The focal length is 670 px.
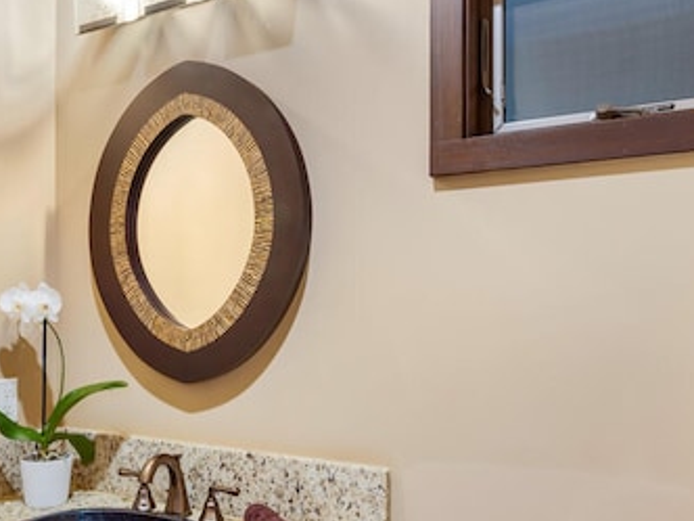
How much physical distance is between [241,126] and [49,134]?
2.04 feet

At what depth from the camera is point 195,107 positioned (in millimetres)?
1551

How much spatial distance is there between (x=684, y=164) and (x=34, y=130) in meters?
1.48

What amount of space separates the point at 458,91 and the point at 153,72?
0.78 metres

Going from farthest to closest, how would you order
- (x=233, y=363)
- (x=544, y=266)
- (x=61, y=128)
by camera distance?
(x=61, y=128), (x=233, y=363), (x=544, y=266)

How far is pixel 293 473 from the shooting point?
138cm

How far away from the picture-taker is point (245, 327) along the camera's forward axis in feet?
4.75

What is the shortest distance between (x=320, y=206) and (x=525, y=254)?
43 cm

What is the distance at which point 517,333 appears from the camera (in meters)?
1.23

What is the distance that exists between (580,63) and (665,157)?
285mm

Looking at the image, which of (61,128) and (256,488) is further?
(61,128)

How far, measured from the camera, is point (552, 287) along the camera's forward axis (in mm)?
1217

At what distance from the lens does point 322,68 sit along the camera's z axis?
1440mm

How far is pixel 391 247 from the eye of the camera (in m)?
1.35

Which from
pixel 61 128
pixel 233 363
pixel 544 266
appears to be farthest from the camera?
pixel 61 128

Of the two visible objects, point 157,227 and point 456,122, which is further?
point 157,227

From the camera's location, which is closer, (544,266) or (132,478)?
(544,266)

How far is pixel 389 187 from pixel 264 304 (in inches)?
14.2

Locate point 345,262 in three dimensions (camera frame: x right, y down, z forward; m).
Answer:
(-0.01, 0.01, 1.39)

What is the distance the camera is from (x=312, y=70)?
4.76 ft

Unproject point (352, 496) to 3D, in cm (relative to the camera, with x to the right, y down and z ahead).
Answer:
(1, 47, 132)

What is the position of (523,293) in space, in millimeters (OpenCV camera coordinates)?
(311, 62, 1235)

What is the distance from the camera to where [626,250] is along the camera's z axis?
1173mm
